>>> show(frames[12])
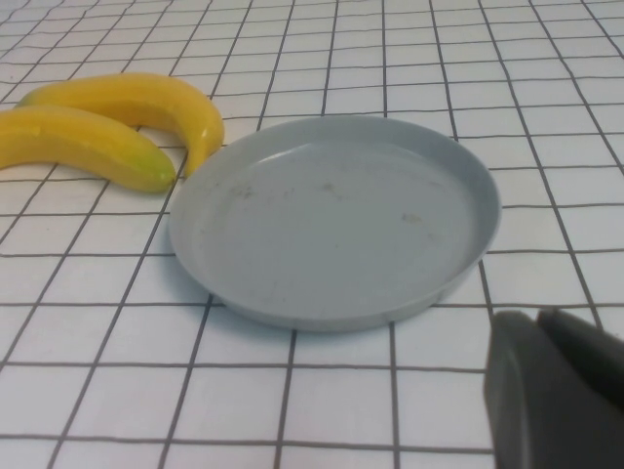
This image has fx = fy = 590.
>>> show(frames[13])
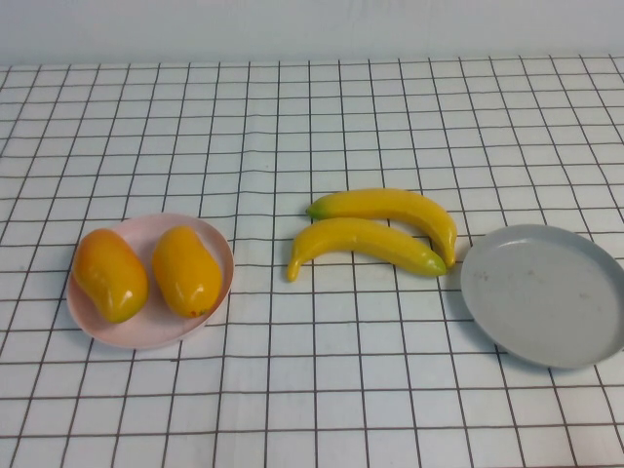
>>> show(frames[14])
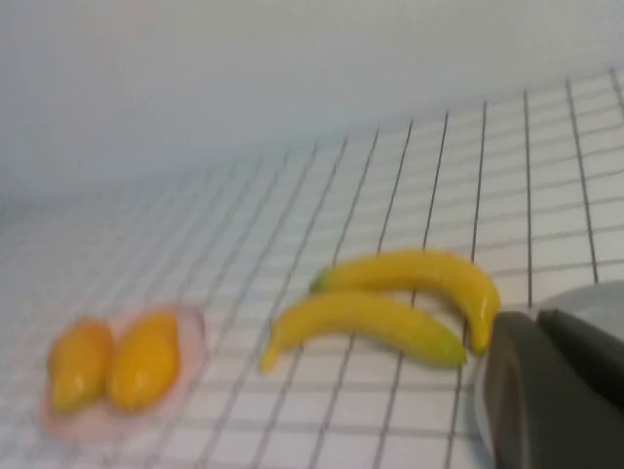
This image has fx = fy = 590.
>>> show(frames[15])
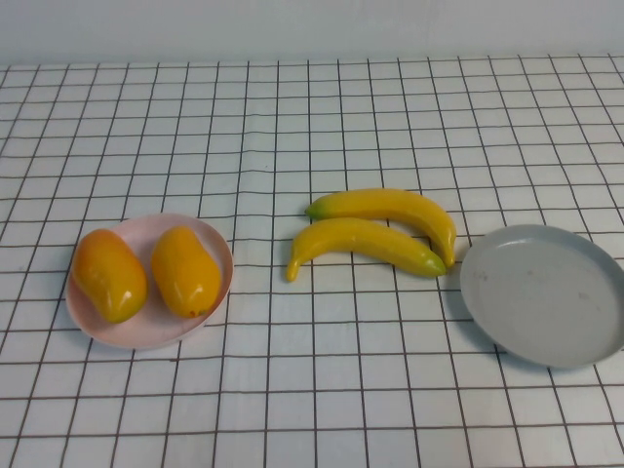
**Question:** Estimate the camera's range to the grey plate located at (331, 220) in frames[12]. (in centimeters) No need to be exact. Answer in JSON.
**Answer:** {"estimate_cm": 36}

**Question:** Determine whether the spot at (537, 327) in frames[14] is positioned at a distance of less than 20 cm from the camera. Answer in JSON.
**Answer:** {"estimate": true}

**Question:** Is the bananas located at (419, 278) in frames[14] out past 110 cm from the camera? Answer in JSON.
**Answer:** {"estimate": false}

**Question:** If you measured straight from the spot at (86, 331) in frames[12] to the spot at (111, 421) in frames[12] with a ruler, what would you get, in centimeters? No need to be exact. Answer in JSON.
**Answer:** {"estimate_cm": 6}

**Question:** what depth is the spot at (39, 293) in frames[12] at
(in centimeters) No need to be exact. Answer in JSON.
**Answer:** {"estimate_cm": 33}

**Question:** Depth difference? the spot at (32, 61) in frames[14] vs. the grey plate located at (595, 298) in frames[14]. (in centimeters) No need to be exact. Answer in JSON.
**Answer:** {"estimate_cm": 46}

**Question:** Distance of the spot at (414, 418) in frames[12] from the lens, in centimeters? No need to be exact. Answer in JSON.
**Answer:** {"estimate_cm": 26}

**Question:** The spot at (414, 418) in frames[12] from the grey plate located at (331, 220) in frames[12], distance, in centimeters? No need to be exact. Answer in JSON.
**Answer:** {"estimate_cm": 14}

